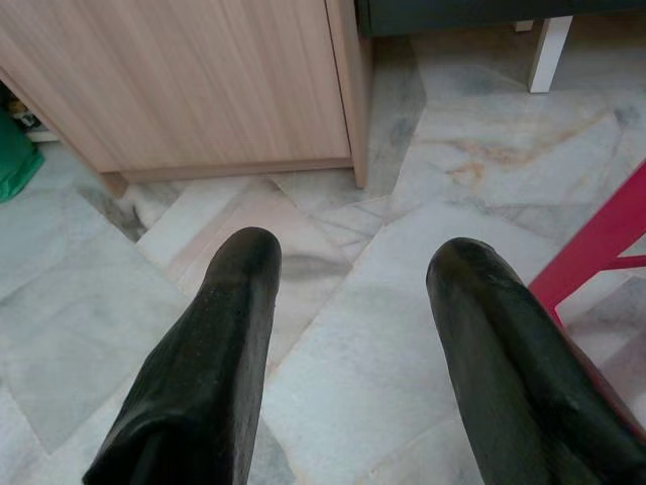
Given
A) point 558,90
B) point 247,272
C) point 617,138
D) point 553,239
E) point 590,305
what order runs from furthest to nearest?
point 558,90 → point 617,138 → point 553,239 → point 590,305 → point 247,272

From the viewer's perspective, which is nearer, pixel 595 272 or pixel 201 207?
pixel 595 272

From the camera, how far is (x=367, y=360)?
2.132ft

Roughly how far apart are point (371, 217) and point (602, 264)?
44.5 cm

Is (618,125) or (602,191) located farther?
(618,125)

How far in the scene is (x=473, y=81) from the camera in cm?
96.6

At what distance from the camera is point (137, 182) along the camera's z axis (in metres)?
0.968

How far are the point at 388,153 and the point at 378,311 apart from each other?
37.2cm

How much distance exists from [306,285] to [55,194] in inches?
28.85

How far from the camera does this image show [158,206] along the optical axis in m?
0.921

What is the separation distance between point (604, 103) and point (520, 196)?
0.317m

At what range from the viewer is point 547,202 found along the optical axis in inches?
29.76

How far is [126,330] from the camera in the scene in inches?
29.99

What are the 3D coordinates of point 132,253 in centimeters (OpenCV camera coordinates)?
(-41.3, 2.1, 86.2)

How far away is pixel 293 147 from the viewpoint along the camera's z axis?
2.510 ft

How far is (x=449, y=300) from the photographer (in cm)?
8.8

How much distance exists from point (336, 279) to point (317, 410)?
22.6cm

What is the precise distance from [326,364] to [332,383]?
0.105ft

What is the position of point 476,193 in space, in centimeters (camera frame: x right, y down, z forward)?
(29.0, -9.6, 79.2)

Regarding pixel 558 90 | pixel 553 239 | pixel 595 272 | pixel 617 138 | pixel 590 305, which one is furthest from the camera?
pixel 558 90

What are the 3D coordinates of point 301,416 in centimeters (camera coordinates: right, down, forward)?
(-4.0, 26.4, 61.9)

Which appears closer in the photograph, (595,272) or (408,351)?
(595,272)

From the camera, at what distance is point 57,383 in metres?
0.731
